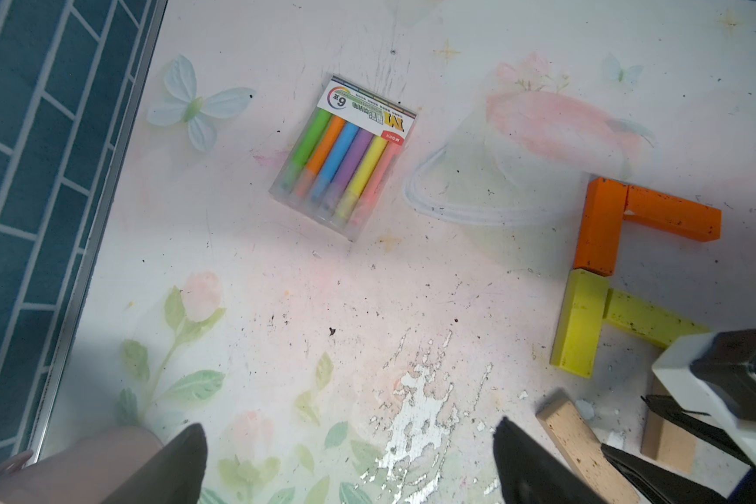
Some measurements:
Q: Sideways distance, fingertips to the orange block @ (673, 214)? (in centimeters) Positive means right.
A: +31.9
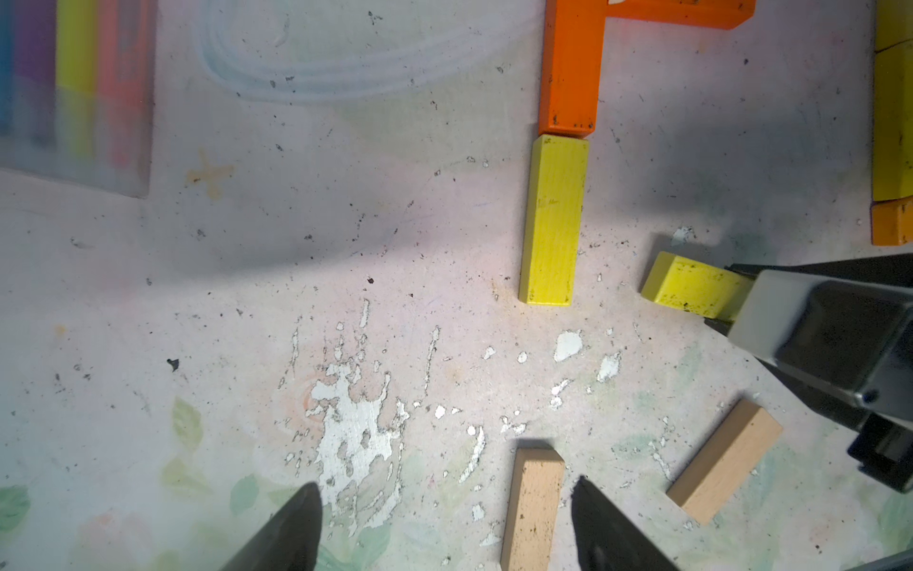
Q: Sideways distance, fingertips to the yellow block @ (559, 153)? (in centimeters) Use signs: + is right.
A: +6.2
